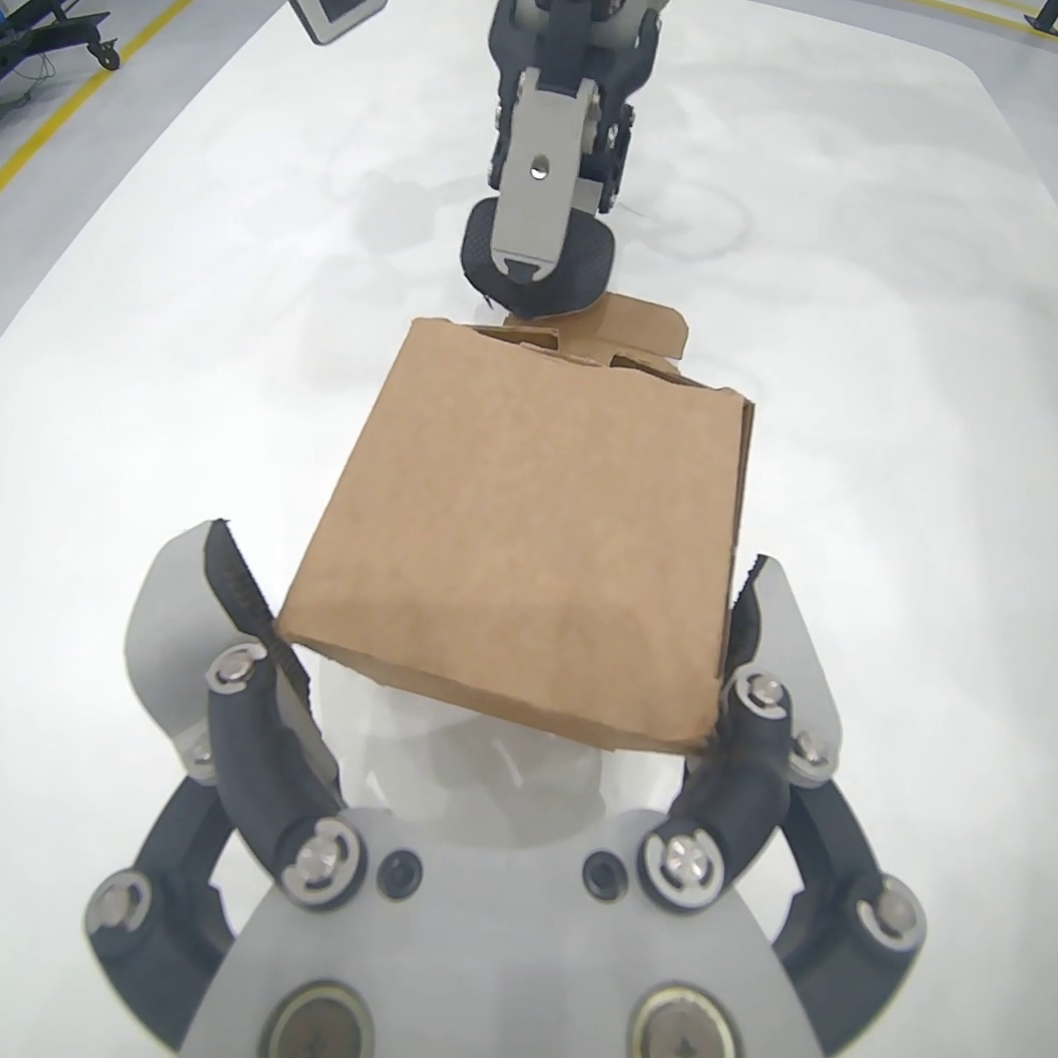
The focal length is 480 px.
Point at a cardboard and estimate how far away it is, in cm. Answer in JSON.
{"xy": [522, 545], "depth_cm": 9.3}
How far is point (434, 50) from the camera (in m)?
0.320
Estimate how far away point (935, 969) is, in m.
0.128
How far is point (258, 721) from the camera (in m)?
0.071
